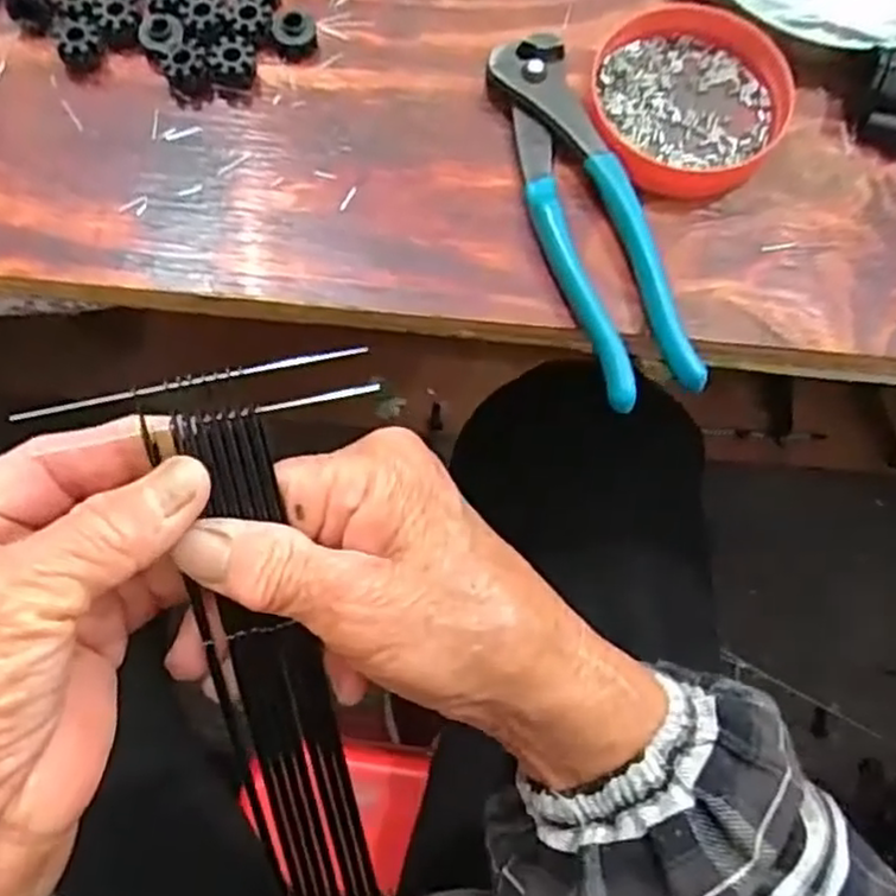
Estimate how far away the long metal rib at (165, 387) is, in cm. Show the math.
Edge pixels: (6, 418), (369, 348)
Real size across the view ≈ 9.9 cm
Size in the image = √((369 − 6)² + (418 − 348)²) = 370 px
Focal length ≈ 820 px
Distance from the camera = focal length × real size ÷ size in the image = 820 × 9.9 ÷ 370 = 21.9 cm
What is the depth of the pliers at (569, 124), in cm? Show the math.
Edge pixels: (498, 45), (636, 395)
Real size across the view ≈ 15.0 cm
Size in the image = √((636 − 498)² + (395 − 45)²) = 376 px
Distance from the camera = focal length × real size ÷ size in the image = 820 × 15.0 ÷ 376 = 32.7 cm
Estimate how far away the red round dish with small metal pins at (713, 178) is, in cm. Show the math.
Edge pixels: (589, 102), (795, 102)
Real size across the view ≈ 8.6 cm
Size in the image = 795 − 589 = 206 px
Distance from the camera = focal length × real size ÷ size in the image = 820 × 8.6 ÷ 206 = 34.2 cm
